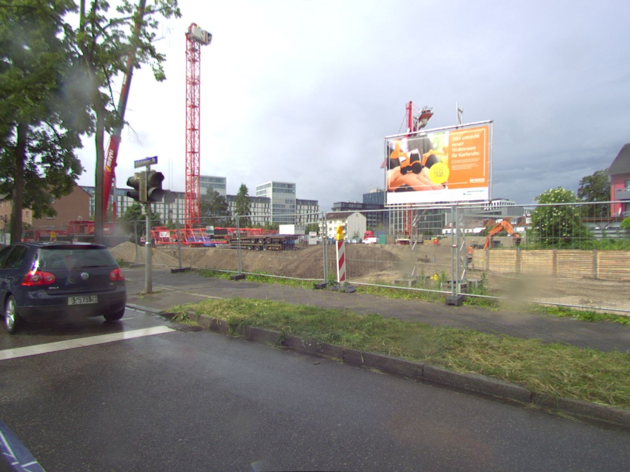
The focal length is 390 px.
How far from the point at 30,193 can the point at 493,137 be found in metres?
20.9

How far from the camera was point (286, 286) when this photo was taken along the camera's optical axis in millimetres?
10708

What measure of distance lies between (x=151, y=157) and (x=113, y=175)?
58.5 meters

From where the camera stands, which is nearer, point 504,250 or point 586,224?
point 504,250

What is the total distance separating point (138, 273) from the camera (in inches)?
255

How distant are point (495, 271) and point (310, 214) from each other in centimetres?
3507

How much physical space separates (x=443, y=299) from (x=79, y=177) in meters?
18.7

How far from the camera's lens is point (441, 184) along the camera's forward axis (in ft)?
36.3

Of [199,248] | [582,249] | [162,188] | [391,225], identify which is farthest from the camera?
[199,248]

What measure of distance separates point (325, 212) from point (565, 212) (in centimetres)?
3553

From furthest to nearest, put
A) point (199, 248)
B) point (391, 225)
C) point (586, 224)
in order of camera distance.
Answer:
point (199, 248) → point (586, 224) → point (391, 225)

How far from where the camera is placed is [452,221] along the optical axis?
8.18 m

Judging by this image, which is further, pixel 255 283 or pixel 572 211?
pixel 572 211

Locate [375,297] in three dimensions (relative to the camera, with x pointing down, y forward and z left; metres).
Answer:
(1.39, 9.15, -1.40)

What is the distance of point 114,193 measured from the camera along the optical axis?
6091 cm

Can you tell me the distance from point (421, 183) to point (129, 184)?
784 centimetres

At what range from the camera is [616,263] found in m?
34.1

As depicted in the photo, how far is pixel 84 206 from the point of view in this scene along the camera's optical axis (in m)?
74.2

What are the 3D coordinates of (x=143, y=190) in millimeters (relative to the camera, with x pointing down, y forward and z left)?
(-1138, 9989, 4396)

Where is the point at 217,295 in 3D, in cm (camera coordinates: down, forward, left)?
(140, 940, 234)

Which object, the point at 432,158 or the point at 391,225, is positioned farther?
the point at 432,158

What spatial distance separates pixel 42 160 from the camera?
737 inches

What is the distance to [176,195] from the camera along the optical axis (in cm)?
1025
